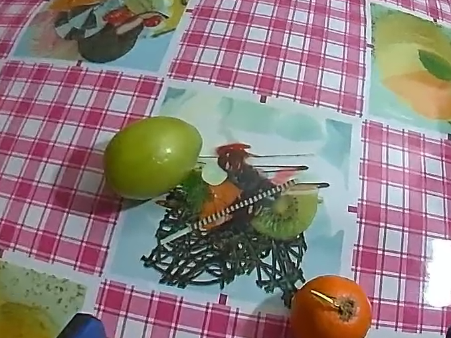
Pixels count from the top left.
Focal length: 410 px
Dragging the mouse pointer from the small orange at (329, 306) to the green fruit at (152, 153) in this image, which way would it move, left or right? left
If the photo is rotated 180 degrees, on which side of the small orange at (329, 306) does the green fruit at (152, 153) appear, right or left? right
